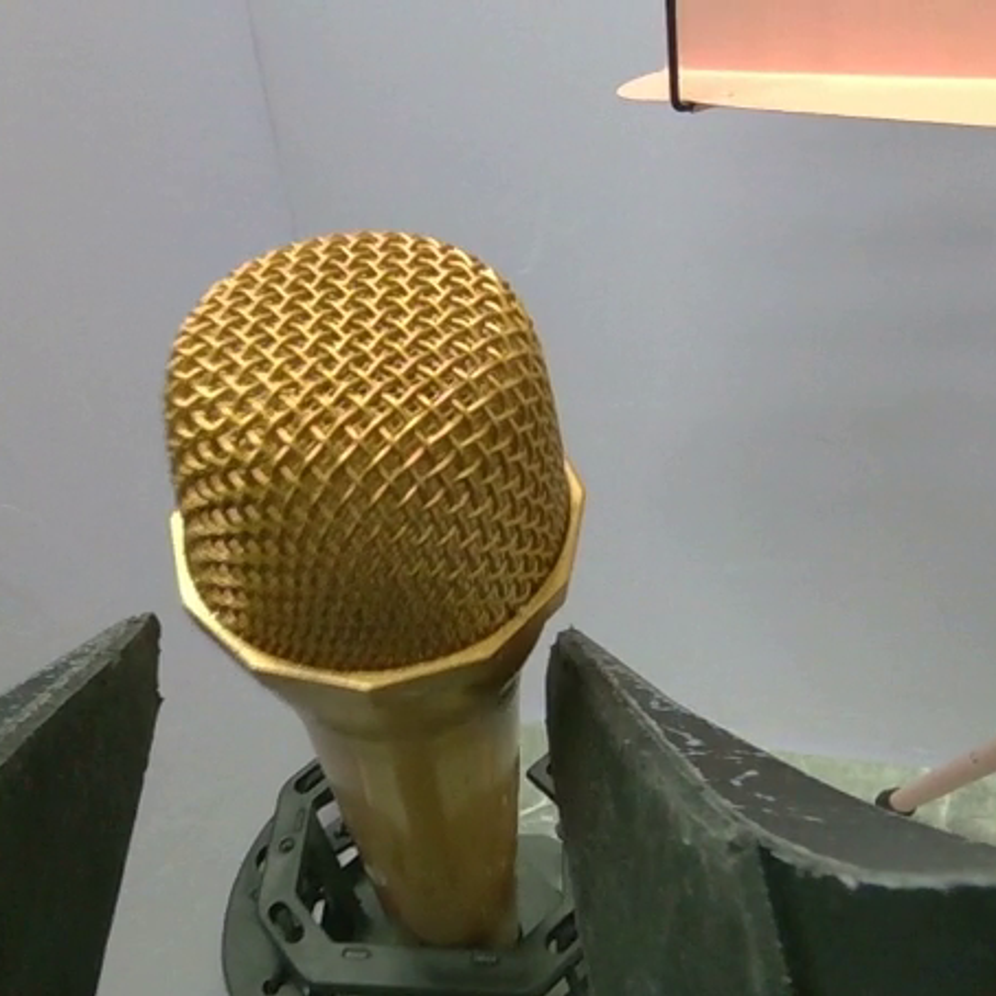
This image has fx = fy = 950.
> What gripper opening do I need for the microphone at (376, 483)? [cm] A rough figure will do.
4 cm.
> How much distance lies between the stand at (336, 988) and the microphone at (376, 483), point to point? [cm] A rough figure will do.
15 cm.
